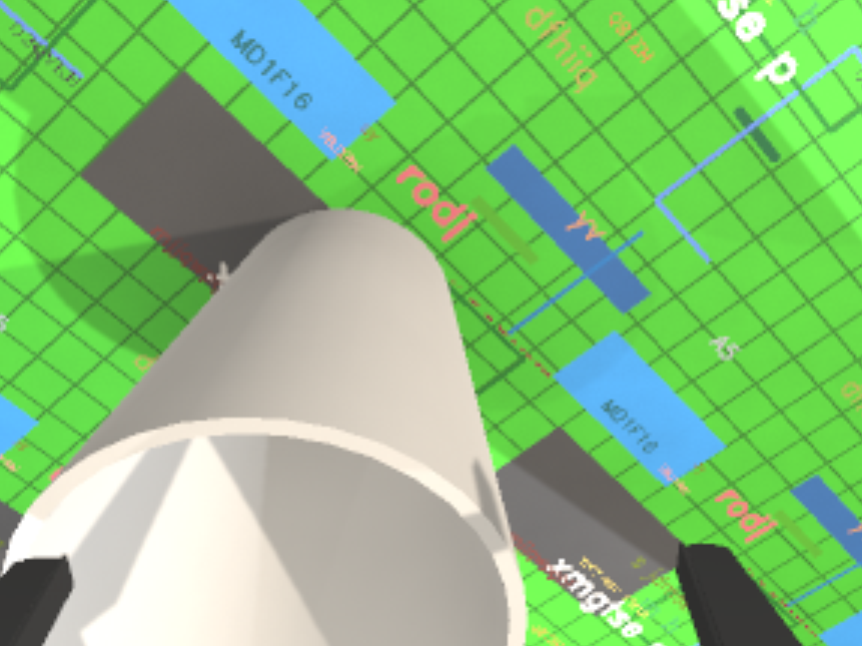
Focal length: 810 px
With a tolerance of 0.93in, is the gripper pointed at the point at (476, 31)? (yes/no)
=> no
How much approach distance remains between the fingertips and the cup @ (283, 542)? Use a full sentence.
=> The forward offset of the cup @ (283, 542) from the gripper's fingertips along the tool axis is 2.7in.
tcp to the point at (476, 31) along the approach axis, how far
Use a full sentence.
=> Along the tool axis, the point at (476, 31) sits beyond the tool tip by 4.8in.
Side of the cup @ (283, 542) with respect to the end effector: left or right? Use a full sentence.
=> Aligning the TCP with the cup @ (283, 542) requires a shift to the left.
